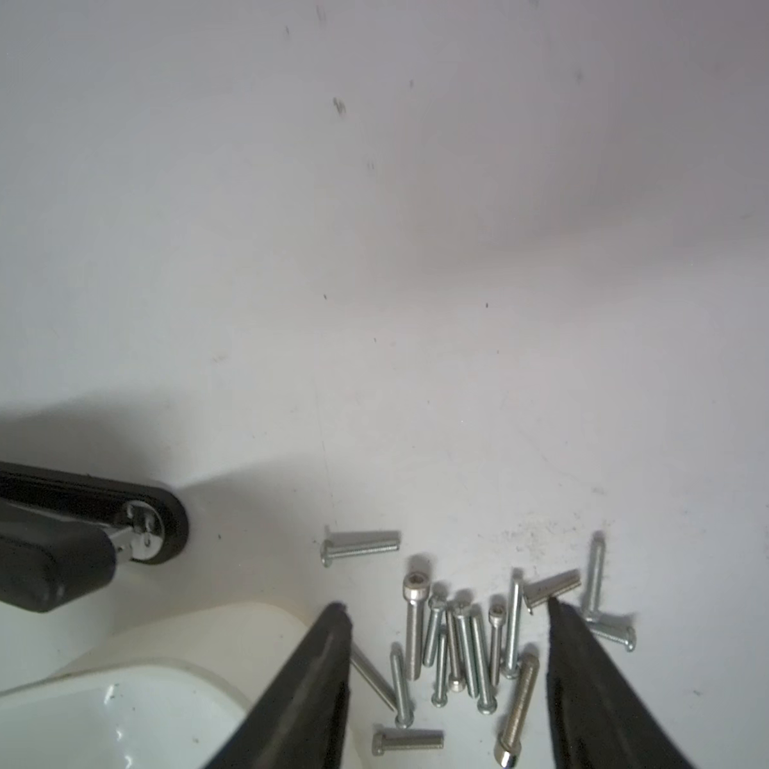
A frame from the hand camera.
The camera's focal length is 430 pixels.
so is the box @ (x=101, y=719) left of the tool tip or what Yep.
What is the full left/right, up/down, forward/back move of the jaws toward the screws @ (x=461, y=639)? Answer in a sentence. Shift 0.011 meters right, 0.104 meters down and 0.069 meters forward.
Does the black stapler @ (x=21, y=532) lie on the left-hand or right-hand side of the gripper? Answer in a sentence. The answer is left.
How much do I need to move up or down, in my own frame, to center the gripper on the box @ (x=101, y=719)? Tell me briefly. 0.172 meters down.
Suppose you drive the end effector forward by 0.029 meters. Would you still come up short of the black stapler @ (x=21, y=532)? Yep.
